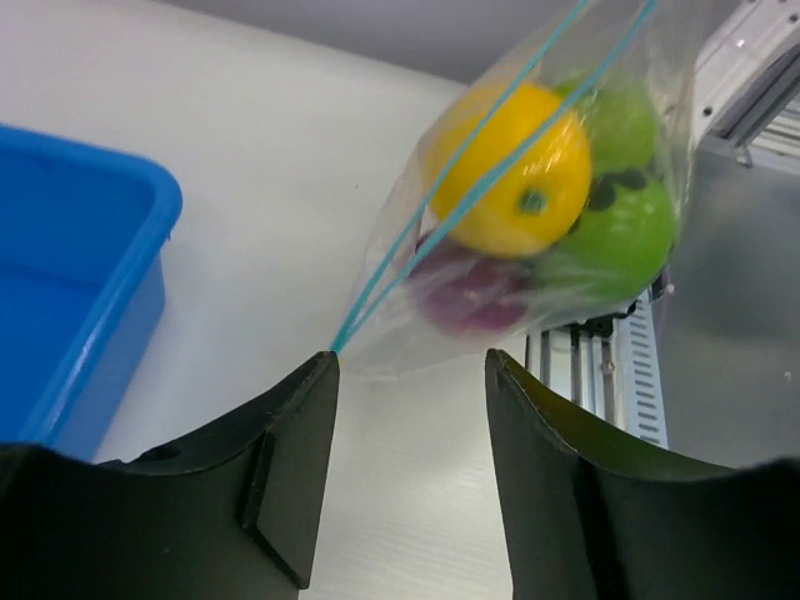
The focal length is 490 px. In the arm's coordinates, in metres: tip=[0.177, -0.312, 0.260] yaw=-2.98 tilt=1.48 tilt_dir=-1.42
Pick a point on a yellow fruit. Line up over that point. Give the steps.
Yellow fruit: pixel (534, 203)
Spot straight below the gripper: (360, 519)
Error right in the picture ≈ 0.056 m
Error up in the picture ≈ 0.086 m
Picture right, in the arm's axes = (cos(yaw), sin(yaw)) = (cos(-2.98), sin(-2.98)) = (-0.987, -0.161)
Picture up, in the arm's axes = (-sin(yaw), cos(yaw)) = (0.161, -0.987)
Move = error right · picture right + error up · picture up = 0.056 · (-0.987, -0.161) + 0.086 · (0.161, -0.987) = (-0.041, -0.094) m
Target = tip + move = (0.177, -0.312) + (-0.041, -0.094) = (0.136, -0.406) m
Length of the move = √((-0.041)² + (-0.094)²) = 0.103 m
Lined up before moving (within 0.02 m)? 0.103 ≥ 0.02, so no
